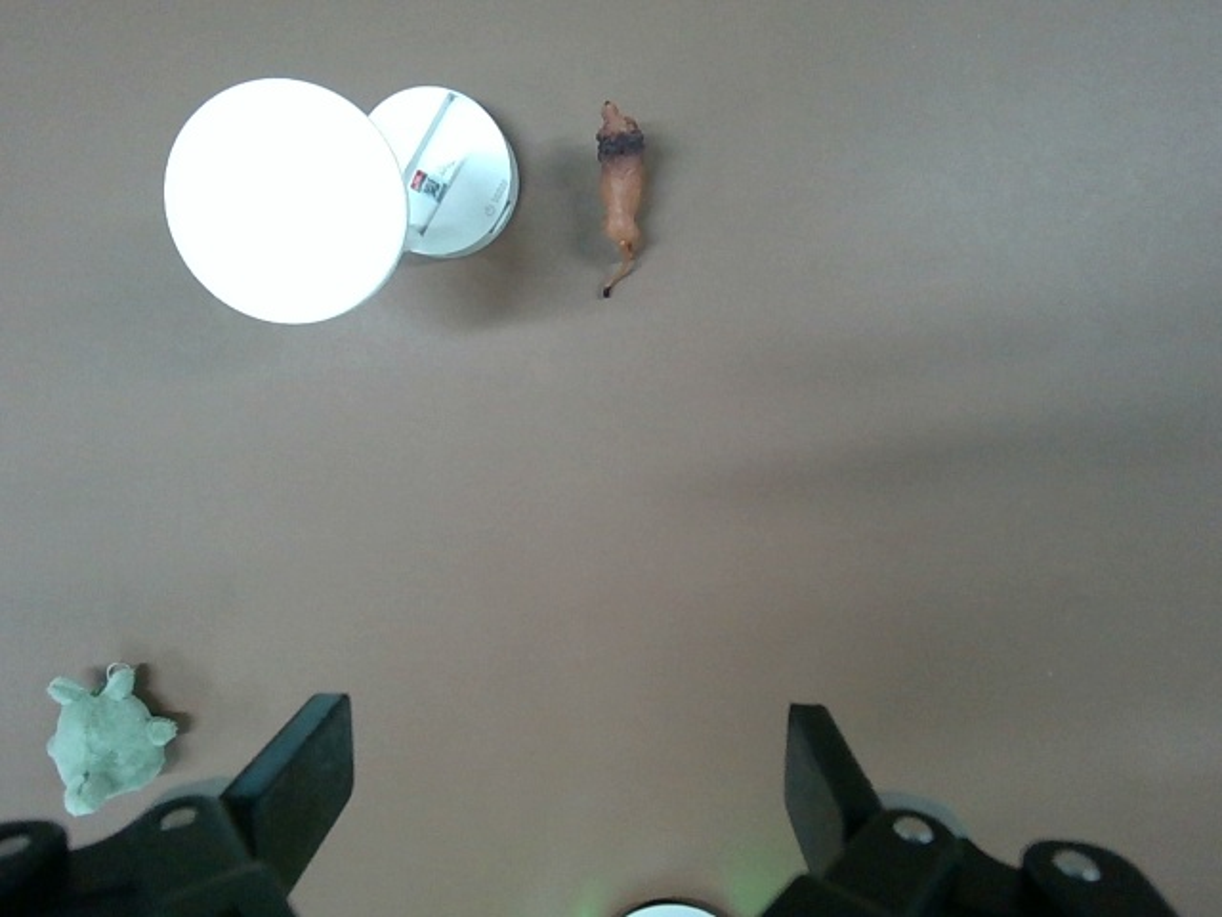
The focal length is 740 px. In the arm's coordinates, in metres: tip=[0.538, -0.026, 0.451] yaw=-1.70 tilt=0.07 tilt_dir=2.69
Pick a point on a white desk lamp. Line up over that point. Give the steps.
White desk lamp: at (298, 195)
Going straight down, the gripper lands at: (616, 458)
Error right in the picture ≈ -0.150 m
Error up in the picture ≈ 0.168 m
Picture right, in the arm's axes = (cos(yaw), sin(yaw)) = (cos(-1.70), sin(-1.70)) = (-0.129, -0.992)
Picture up, in the arm's axes = (-sin(yaw), cos(yaw)) = (0.992, -0.129)
Move = error right * picture right + error up * picture up = -0.150 * (-0.129, -0.992) + 0.168 * (0.992, -0.129) = (0.186, 0.127) m
Target = tip + move = (0.538, -0.026) + (0.186, 0.127) = (0.724, 0.101) m
Length of the move = sqrt(0.186^2 + 0.127^2) = 0.225 m
Lined up before moving (within 0.02 m)? 0.225 >= 0.02, so no
